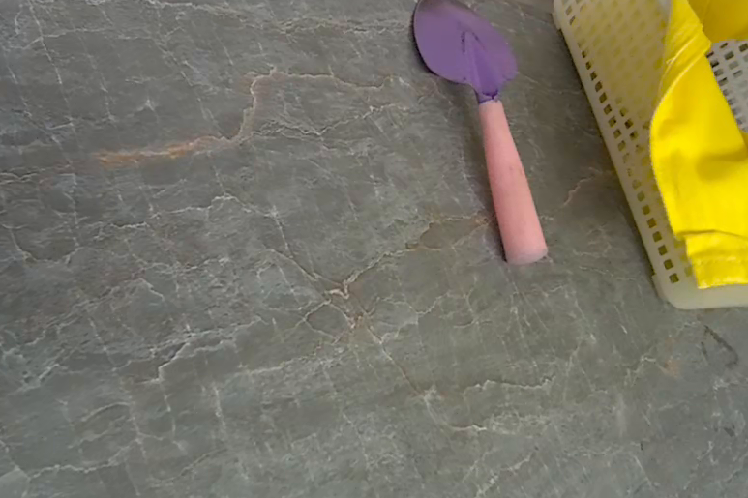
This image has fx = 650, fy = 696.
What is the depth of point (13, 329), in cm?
24.9
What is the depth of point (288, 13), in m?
0.403
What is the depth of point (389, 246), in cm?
36.8
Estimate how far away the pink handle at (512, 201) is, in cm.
39.9
